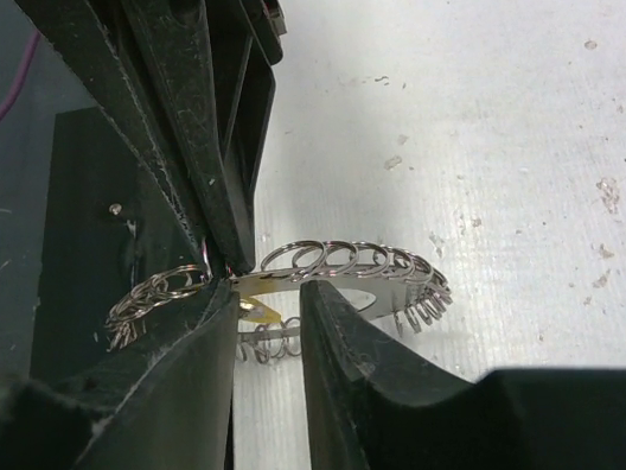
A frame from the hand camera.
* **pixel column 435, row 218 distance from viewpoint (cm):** 31.4
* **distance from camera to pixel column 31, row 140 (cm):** 38.2
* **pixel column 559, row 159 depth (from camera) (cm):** 31.4
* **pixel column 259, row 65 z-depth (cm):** 18.6
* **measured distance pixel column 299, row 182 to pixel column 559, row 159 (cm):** 15.6
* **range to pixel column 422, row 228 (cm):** 31.4
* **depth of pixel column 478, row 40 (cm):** 34.7
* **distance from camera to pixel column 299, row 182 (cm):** 33.6
